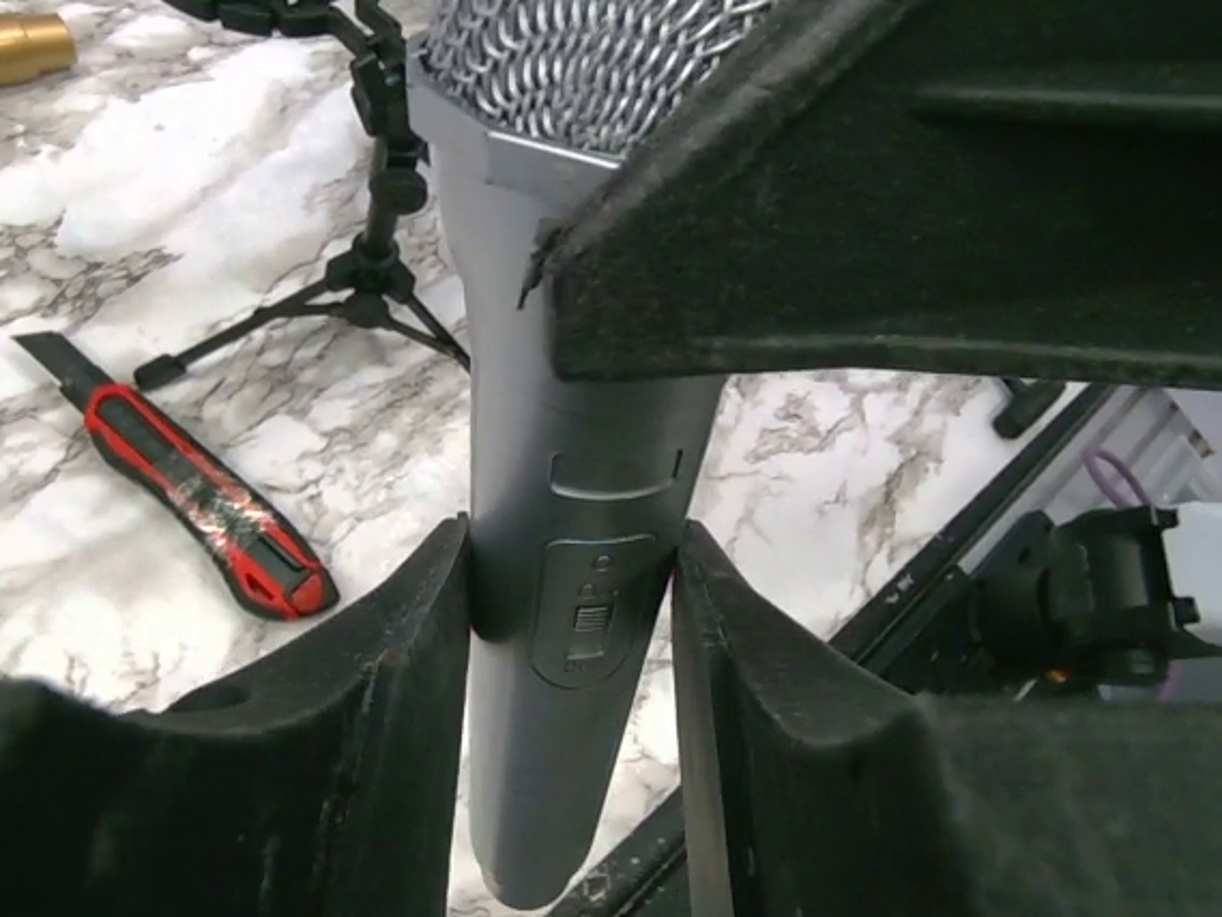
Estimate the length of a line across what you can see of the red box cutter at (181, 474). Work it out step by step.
Real size ~ 17.9 cm
Edges: (51, 334), (311, 614)
Size in pixels = sqrt((311 - 51)**2 + (614 - 334)**2) = 382 px
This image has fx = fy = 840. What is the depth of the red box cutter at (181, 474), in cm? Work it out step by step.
Depth = focal length * real size / size in pixels = 840 * 17.9 / 382 = 39.4 cm
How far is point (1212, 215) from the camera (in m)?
0.07
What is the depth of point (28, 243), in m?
0.41
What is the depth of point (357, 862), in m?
0.07
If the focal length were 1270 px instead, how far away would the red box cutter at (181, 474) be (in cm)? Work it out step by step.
Depth = focal length * real size / size in pixels = 1270 * 17.9 / 382 = 59.5 cm
